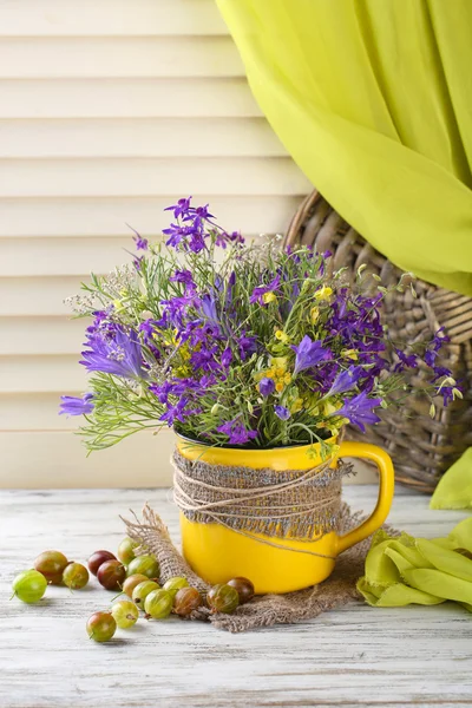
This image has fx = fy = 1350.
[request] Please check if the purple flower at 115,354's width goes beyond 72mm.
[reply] No.
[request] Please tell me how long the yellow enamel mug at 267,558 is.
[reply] Approx. 115mm.
